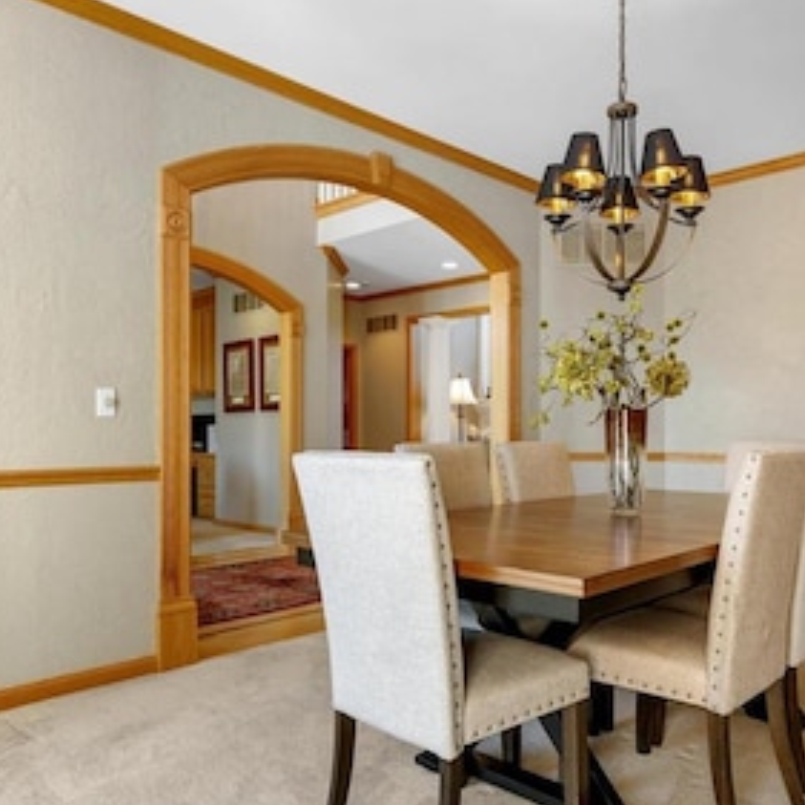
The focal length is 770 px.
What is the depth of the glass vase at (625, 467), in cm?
264.3
